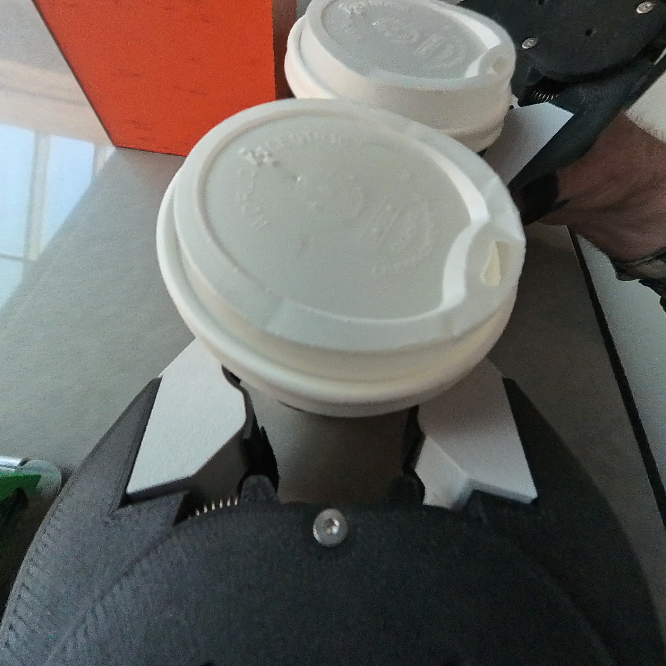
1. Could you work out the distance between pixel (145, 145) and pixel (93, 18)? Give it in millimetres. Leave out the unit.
71
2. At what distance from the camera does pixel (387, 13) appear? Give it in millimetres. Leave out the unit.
107
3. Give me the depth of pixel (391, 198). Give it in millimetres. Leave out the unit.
66
